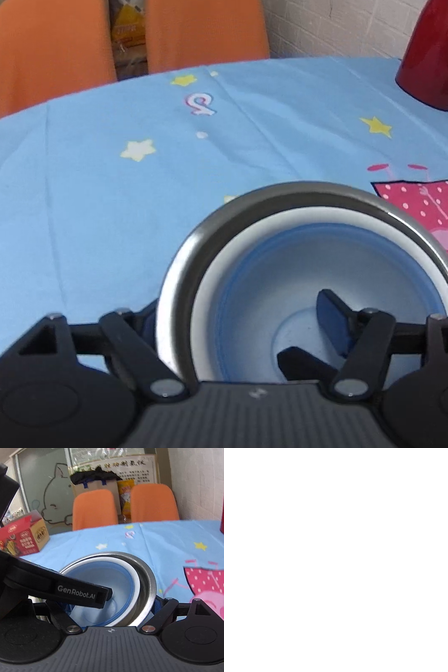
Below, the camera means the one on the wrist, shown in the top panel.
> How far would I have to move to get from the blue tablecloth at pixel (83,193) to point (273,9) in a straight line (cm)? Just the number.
106.6
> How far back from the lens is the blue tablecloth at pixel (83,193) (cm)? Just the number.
28.2
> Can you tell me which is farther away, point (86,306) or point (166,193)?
point (166,193)
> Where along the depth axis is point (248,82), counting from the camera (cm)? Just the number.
42.6
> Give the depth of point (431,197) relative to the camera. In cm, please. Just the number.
30.2
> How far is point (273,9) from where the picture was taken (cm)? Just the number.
96.0
